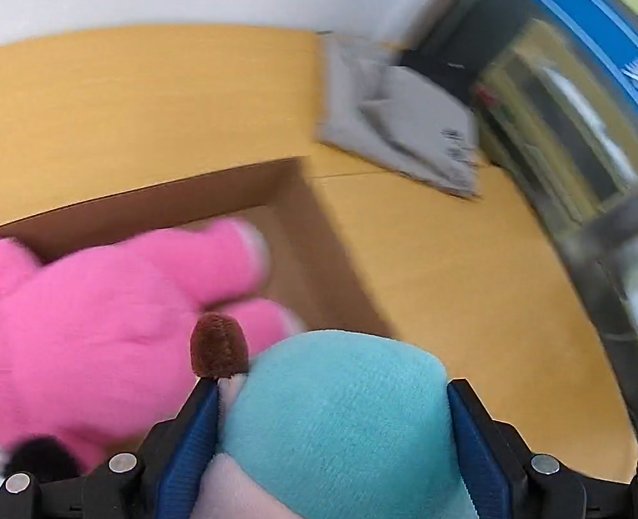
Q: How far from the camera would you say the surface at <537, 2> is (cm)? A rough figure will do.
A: 61
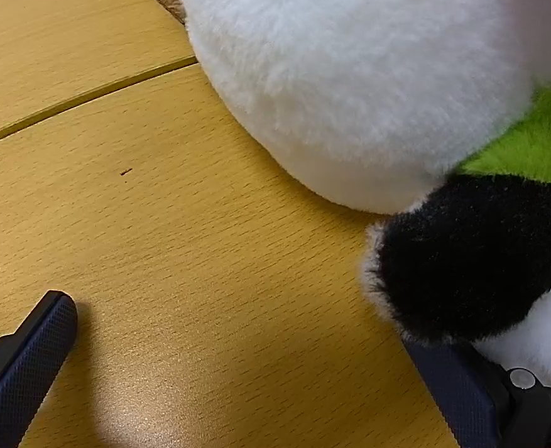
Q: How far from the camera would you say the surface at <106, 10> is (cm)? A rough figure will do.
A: 19
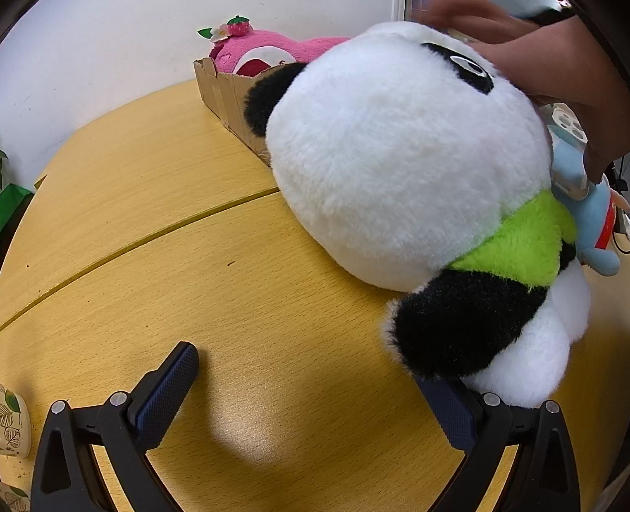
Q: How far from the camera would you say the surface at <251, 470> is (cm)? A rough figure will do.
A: 8
